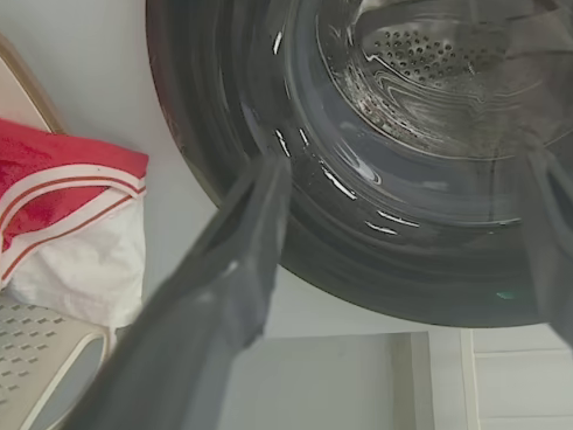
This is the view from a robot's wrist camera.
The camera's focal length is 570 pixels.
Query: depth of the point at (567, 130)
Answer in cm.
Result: 45.4 centimetres or so.
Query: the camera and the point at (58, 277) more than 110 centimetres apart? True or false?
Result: False
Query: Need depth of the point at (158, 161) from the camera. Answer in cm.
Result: Depth: 59.1 centimetres.
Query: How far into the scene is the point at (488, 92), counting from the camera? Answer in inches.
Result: It's 18.9 inches away.
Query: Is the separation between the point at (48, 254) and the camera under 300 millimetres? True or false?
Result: False
